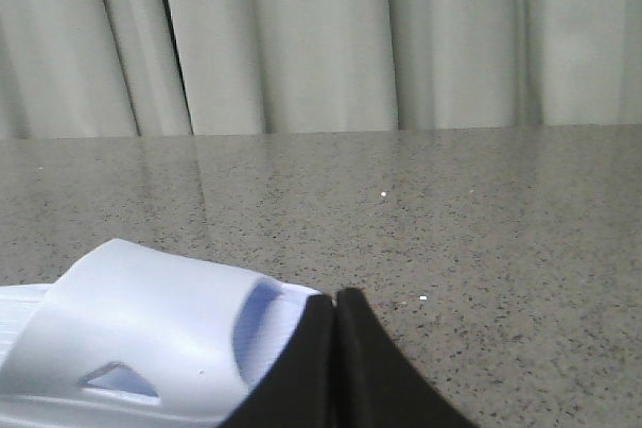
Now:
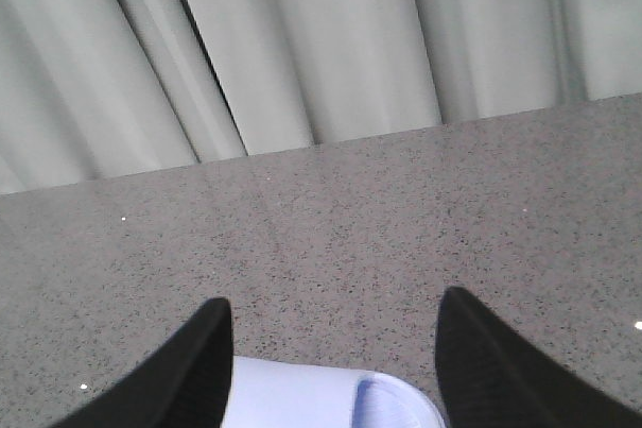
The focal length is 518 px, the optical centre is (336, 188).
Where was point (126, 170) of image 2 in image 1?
[59, 134]
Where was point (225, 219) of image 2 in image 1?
[153, 176]
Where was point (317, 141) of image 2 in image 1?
[270, 131]
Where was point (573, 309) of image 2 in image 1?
[511, 265]
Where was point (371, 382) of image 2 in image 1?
[278, 293]
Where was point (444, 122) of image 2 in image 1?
[400, 128]
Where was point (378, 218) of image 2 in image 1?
[318, 187]
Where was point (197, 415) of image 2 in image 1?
on the gripper
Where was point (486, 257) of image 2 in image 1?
[425, 222]
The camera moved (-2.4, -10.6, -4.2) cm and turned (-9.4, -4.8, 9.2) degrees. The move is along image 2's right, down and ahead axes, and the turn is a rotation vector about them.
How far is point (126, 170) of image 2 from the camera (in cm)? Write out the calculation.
In image 1: (59, 134)
Lens distortion: small
With the camera's turn undone = (59, 134) rotated by (9.4, 4.8, -9.2) degrees = (95, 92)
Parallax in y = 92 − 170 = -78 px
Pixels from centre = 92 − 188 = -96 px
Depth = (focal length × move down − pixels from centre × move ahead) ÷ parallax = (518 × (-10.6) − (-96) × (-4.2)) ÷ (-78) = (-5490.8 − 403.2) ÷ (-78) = -5894 ÷ (-78) = 75.6 cm
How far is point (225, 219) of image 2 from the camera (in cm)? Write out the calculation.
In image 1: (153, 176)
Lens distortion: small
With the camera's turn undone = (153, 176) rotated by (9.4, 4.8, -9.2) degrees = (192, 117)
Parallax in y = 117 − 219 = -102 px
Pixels from centre = 117 − 188 = -71 px
Depth = (focal length × move down − pixels from centre × move ahead) ÷ parallax = (518 × (-10.6) − (-71) × (-4.2)) ÷ (-102) = (-5490.8 − 298.2) ÷ (-102) = -5789 ÷ (-102) = 56.8 cm
